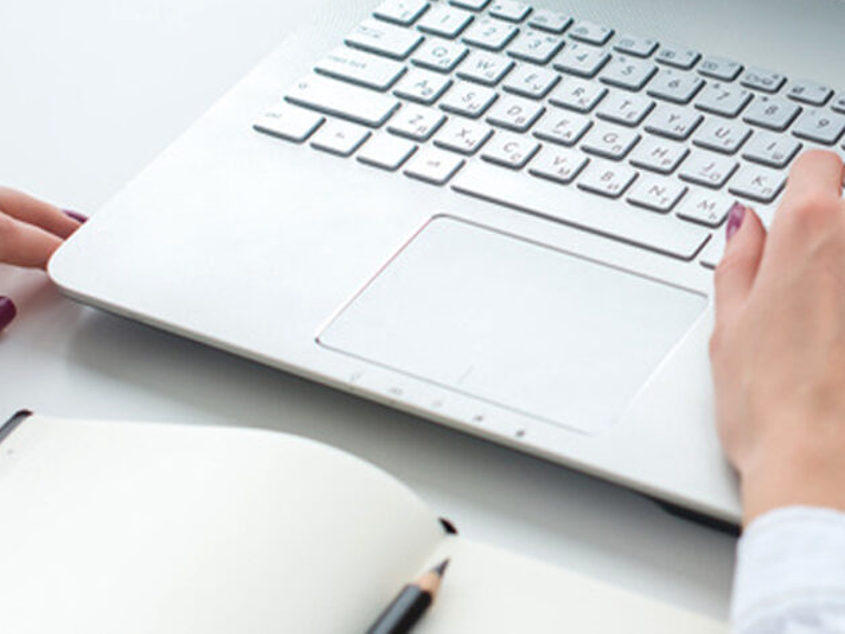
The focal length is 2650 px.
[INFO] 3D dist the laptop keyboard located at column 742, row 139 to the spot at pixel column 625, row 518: 6 in.
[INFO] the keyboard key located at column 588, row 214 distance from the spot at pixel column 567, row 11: 5 in.
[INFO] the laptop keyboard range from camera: 36 in.
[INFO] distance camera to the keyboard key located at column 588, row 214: 35 in.
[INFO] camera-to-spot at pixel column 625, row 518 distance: 33 in.
